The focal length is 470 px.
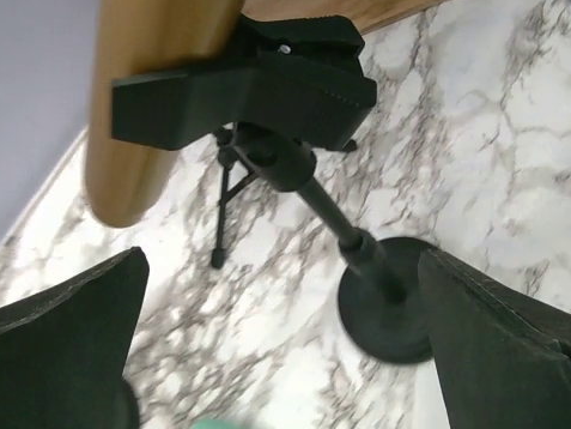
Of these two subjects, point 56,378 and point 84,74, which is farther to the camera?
point 84,74

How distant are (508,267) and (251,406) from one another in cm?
25.1

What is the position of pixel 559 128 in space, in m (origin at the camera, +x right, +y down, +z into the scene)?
(0.245, -0.076, 0.405)

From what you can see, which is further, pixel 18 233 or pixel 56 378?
pixel 18 233

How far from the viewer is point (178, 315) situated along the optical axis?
1.605ft

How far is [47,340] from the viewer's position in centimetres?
9.3

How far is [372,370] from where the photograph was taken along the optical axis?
38.9 centimetres

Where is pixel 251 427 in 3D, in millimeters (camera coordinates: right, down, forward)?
(-29, 185, 412)

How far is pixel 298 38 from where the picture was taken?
14.3 centimetres

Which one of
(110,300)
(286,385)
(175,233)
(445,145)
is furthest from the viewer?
(175,233)

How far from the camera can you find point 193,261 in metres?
0.51

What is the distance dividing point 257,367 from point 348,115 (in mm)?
334

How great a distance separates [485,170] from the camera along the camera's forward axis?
0.42 metres

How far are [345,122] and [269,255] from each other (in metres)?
0.33

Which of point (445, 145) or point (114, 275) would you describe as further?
point (445, 145)

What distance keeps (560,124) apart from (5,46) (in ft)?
2.05

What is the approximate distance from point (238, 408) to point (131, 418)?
11.0 centimetres

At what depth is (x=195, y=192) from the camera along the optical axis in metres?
0.55

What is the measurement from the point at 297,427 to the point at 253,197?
0.23 metres

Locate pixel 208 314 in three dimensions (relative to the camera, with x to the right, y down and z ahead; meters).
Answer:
(-0.076, 0.100, 0.475)

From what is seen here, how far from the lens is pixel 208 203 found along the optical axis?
0.53m

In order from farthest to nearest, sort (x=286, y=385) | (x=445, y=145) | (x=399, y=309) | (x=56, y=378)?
(x=445, y=145), (x=286, y=385), (x=399, y=309), (x=56, y=378)

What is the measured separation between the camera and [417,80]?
486 millimetres
